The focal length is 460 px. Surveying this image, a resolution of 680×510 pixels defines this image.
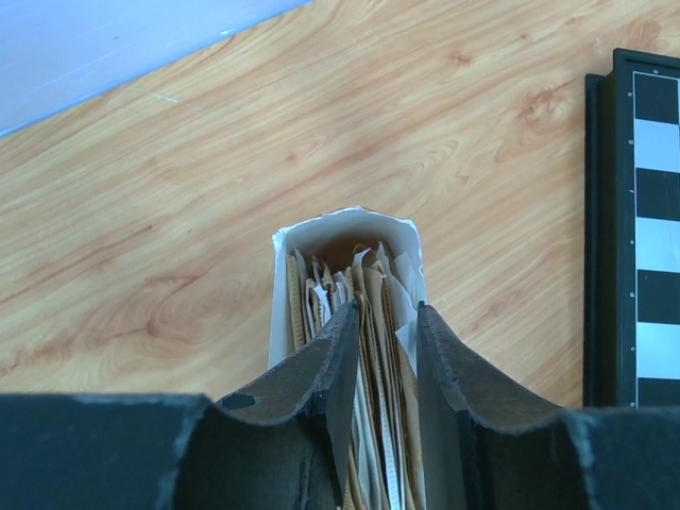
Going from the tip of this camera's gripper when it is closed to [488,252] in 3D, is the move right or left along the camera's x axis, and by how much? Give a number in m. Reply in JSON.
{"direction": "right", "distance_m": 0.091}

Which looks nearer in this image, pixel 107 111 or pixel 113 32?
pixel 113 32

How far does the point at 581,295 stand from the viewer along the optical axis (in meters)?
0.32

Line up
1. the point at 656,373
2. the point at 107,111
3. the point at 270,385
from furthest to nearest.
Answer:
the point at 107,111 → the point at 656,373 → the point at 270,385

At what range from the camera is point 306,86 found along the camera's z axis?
331 millimetres

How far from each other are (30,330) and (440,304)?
0.851 feet

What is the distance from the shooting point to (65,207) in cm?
31.3

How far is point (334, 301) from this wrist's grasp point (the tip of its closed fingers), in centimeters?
4.4

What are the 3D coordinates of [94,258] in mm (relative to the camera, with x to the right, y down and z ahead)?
(-155, 2, 309)

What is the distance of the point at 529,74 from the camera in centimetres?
34.1

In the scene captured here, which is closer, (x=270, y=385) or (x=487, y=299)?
(x=270, y=385)

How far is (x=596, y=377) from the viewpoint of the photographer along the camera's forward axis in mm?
300

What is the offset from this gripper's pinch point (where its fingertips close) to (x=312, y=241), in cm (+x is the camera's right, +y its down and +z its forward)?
(-2.6, -2.4, 4.6)

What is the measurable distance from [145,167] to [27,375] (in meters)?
0.15

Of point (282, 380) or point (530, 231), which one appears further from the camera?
point (530, 231)

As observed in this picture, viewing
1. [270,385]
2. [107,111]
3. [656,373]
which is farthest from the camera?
[107,111]

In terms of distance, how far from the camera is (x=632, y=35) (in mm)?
351

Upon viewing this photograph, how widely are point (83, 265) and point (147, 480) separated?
1.029 feet

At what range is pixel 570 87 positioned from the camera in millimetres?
342

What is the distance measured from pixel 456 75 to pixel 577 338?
0.703ft

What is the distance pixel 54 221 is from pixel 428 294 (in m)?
0.25

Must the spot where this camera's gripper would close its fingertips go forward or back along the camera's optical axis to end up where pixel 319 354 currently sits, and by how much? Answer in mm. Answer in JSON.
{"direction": "back", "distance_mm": 48}

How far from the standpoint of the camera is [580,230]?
32.7 cm

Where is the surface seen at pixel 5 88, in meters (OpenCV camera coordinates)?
(-0.189, -0.095, 0.284)

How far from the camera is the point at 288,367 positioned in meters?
0.09

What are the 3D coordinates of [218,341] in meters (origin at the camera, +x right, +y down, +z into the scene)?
(-0.077, 0.056, 0.305)

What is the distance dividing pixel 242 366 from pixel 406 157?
18.1 cm
